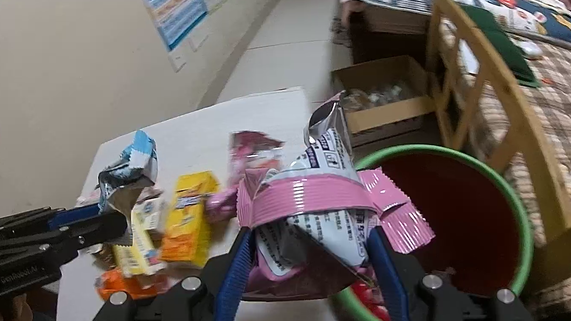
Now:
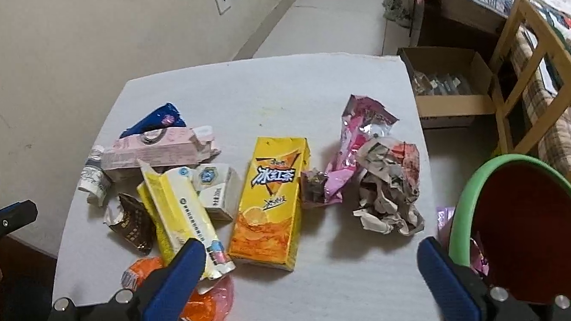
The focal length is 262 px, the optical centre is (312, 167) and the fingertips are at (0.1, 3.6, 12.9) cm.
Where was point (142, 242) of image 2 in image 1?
[113, 263]
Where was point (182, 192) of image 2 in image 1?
[132, 221]
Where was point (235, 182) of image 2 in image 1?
[167, 210]
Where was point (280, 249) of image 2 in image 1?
[189, 251]
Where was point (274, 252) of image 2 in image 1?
[185, 253]
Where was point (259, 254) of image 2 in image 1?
[177, 256]
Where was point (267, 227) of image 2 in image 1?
[181, 237]
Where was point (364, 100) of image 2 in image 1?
[246, 133]
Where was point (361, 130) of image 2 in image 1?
[248, 157]
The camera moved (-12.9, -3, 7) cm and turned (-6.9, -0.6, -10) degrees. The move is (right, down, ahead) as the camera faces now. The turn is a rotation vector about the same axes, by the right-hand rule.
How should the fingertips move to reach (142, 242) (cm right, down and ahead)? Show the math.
In image 1: (113, 263)
Lens distortion: too large to triangulate
Depth by eye ≈ 25.0 cm
Right of the camera ≈ -19.9 cm
Down from the camera ≈ 8.9 cm
From the fingertips = (right, down, depth) − fingertips = (-19.9, 8.9, 25.0) − (0.1, 3.6, 12.9) = (-20.0, 5.3, 12.1) cm
If I closed now, would that point be between the fingertips? no
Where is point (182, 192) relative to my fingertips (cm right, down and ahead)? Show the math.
In image 1: (132, 221)
Lens distortion: too large to triangulate
Depth by eye ≈ 22.8 cm
Right of the camera ≈ -12.4 cm
Down from the camera ≈ 2.5 cm
From the fingertips = (right, down, depth) − fingertips = (-12.4, 2.5, 22.8) − (0.1, 3.6, 12.9) = (-12.5, -1.1, 9.9) cm
If I closed now, would that point be between the fingertips? no
